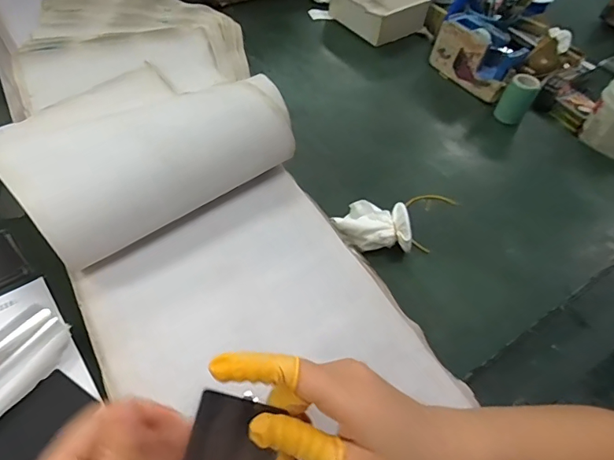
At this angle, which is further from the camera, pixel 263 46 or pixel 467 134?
pixel 263 46

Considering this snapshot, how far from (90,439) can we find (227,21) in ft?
2.07

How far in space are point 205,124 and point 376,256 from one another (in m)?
0.23

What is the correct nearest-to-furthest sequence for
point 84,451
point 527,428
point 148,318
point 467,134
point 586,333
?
point 84,451 < point 527,428 < point 148,318 < point 586,333 < point 467,134

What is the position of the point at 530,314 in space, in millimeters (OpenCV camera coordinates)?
(230, 86, 507)

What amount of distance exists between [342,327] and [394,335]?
0.05 meters

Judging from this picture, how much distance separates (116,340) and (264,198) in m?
0.21

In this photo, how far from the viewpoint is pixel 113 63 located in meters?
0.58

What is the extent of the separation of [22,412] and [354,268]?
31.0 centimetres

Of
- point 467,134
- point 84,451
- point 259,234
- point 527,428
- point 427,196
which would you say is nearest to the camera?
point 84,451

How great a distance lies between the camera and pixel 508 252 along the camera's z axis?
0.54m

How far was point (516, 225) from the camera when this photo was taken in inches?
22.16

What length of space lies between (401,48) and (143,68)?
1.448 feet

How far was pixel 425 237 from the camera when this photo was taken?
530 mm

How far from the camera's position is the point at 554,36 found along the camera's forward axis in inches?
29.62

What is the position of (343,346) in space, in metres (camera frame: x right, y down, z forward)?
(0.030, 0.099, 0.406)

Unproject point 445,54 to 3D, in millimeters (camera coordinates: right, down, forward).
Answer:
(217, -278, 732)

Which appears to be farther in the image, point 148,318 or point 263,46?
point 263,46

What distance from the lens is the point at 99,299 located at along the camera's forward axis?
0.39 m

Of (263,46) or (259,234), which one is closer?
(259,234)

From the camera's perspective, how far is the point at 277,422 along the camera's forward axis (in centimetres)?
27.2

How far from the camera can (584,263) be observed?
1.815 feet

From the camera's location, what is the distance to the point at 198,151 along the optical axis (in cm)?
43.8
